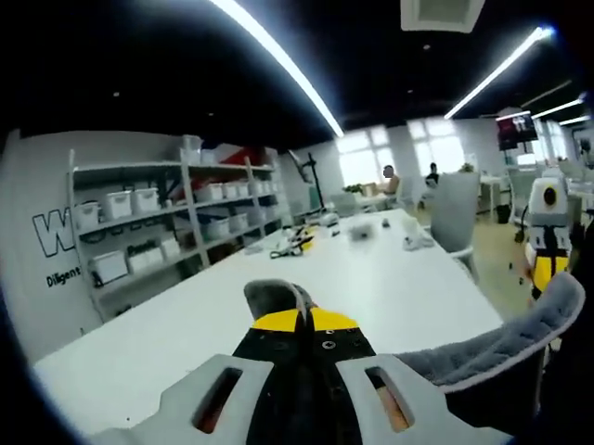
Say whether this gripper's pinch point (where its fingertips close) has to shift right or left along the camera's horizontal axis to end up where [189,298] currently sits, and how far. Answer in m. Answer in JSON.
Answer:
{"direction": "left", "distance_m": 0.435}

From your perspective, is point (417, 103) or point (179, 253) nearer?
point (179, 253)

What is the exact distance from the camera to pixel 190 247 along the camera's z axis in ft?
8.246

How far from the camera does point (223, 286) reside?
2.390ft

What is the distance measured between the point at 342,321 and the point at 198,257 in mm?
3090

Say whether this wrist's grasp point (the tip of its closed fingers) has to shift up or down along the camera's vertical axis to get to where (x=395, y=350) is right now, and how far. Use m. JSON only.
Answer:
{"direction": "down", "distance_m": 0.166}

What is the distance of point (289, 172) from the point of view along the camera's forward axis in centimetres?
560.3

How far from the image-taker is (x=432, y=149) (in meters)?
4.415

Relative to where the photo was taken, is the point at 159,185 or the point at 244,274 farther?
the point at 159,185

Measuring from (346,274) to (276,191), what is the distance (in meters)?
4.017

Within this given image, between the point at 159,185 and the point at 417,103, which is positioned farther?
the point at 417,103

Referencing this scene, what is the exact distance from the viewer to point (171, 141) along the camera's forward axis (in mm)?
2515

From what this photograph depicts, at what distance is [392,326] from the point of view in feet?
1.029

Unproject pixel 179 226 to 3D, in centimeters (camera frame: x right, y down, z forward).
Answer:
(-180.5, 7.0, 254.0)

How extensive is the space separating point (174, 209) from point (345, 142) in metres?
4.858

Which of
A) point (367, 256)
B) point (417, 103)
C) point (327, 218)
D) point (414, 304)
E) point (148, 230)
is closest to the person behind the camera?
point (414, 304)

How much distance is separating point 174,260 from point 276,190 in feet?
9.829

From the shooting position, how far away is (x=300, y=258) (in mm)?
919

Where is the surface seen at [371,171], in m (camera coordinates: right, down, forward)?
(1.988, -1.399, 5.134)

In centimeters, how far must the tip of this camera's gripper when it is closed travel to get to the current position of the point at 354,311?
34.7

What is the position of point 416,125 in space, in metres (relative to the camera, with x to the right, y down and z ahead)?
(3.349, -2.792, 4.476)

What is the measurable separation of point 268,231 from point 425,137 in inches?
198.40

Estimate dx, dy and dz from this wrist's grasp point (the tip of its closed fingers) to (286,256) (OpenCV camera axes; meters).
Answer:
(-0.071, 0.125, 0.872)

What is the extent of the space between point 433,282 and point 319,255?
548mm

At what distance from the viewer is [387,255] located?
681 mm

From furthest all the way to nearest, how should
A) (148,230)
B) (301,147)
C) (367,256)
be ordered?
(301,147)
(148,230)
(367,256)

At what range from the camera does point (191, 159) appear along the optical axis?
225.4 cm
